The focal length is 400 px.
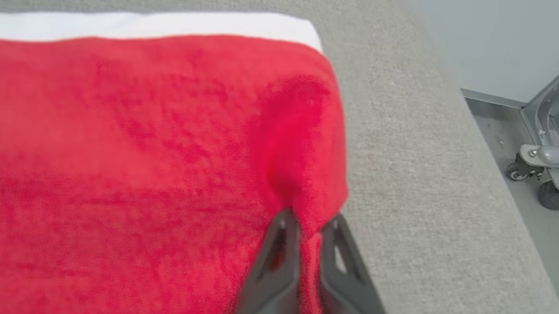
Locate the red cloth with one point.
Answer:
(38, 236)

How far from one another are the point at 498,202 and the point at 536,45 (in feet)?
2.104

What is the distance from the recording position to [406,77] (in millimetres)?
242

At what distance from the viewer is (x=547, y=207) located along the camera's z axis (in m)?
0.668

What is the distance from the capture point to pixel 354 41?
0.246 meters

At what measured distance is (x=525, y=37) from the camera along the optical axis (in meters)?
0.679

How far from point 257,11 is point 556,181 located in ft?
2.172

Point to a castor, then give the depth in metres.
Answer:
(552, 196), 0.657 metres

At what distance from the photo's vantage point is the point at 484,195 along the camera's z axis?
0.201 metres

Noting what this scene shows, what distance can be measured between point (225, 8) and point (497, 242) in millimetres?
184

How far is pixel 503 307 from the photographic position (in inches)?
6.33

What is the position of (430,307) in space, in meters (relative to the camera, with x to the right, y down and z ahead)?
(0.060, 0.060, 0.151)

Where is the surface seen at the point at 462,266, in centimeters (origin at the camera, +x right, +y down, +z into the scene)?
(8.1, 4.8, 16.8)

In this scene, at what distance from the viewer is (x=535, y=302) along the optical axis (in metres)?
0.169

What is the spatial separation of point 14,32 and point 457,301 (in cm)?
20.9

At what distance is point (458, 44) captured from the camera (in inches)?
26.79
